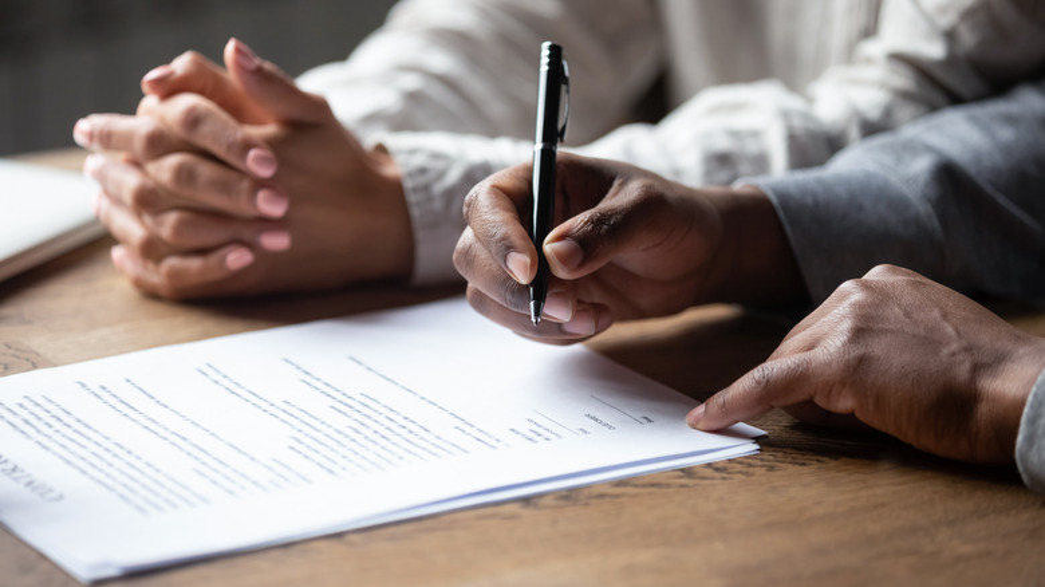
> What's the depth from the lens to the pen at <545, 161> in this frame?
76.0cm
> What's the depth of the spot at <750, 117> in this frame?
101.4cm
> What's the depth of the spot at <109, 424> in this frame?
71.6cm
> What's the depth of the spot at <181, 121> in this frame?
87.9cm
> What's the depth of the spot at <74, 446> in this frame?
69.6cm
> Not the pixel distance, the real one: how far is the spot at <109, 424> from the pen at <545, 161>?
23.1cm
